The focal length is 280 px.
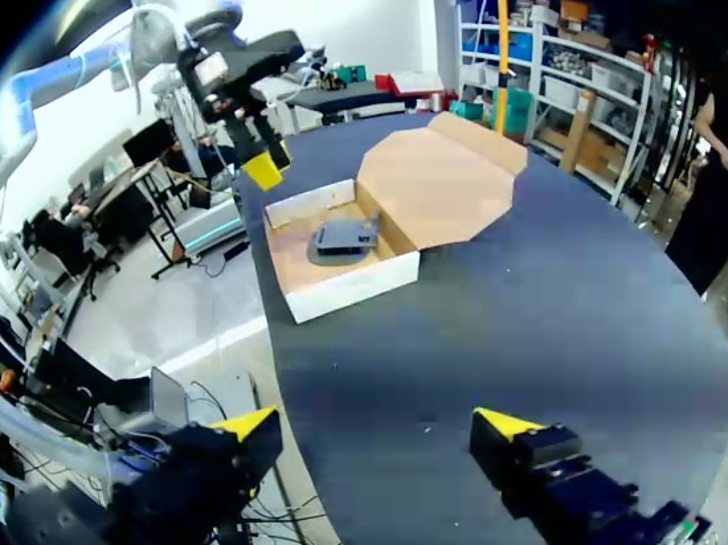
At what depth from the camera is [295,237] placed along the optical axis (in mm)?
390

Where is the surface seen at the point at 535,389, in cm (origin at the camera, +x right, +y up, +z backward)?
(15.9, -10.4, -20.4)

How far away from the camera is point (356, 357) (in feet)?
0.830

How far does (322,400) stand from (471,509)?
6.39 inches

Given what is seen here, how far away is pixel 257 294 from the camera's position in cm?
137.6

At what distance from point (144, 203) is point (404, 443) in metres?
2.980

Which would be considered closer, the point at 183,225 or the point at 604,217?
the point at 604,217

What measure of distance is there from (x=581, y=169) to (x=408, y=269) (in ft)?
9.178

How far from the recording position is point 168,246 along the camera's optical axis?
1882mm

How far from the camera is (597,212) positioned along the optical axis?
0.399 m

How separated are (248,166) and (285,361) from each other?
18.9 centimetres

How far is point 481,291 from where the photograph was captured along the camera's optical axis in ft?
0.955

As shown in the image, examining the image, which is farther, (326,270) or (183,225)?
(183,225)

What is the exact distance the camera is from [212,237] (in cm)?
160.1

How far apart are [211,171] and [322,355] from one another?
6.768 ft

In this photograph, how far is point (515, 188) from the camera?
1.492 feet

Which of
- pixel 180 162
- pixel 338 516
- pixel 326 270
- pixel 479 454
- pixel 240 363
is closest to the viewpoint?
pixel 479 454

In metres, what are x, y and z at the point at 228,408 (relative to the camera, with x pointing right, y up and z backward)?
(-0.511, -0.486, -0.850)

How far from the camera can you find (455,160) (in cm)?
34.7

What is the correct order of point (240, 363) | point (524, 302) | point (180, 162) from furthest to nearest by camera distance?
point (180, 162)
point (240, 363)
point (524, 302)

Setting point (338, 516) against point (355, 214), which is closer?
point (338, 516)

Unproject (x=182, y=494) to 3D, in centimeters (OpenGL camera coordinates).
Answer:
(-4.7, -5.3, -4.1)

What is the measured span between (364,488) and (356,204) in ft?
1.253
